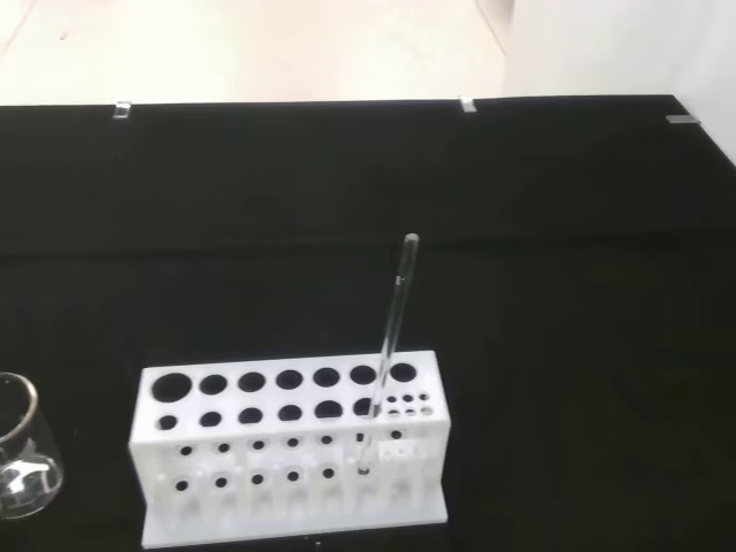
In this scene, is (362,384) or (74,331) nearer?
(362,384)

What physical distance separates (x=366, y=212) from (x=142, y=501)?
434mm

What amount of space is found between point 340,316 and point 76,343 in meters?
0.256

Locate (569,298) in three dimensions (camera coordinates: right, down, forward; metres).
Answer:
(0.213, 0.023, 0.757)

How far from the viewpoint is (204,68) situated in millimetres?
2943

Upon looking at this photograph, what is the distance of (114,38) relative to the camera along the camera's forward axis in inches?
122.64

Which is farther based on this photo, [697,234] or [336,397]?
[697,234]

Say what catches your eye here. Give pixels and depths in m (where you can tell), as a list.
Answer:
- thin clear glass rod (391, 339)
- white plastic test tube rack (288, 460): 0.575 m

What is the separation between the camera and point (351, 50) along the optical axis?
10.314 ft

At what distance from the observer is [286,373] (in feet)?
1.840

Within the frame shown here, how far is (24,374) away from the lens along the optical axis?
64.8cm

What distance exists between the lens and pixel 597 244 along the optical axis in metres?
0.831

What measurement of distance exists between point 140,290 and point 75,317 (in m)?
0.069

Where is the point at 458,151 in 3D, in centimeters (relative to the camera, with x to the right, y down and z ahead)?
(12.1, -17.5, 97.8)

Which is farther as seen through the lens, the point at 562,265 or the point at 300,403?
the point at 562,265

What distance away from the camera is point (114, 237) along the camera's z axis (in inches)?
31.50

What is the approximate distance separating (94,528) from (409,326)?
13.25 inches

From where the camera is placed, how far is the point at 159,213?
2.752ft
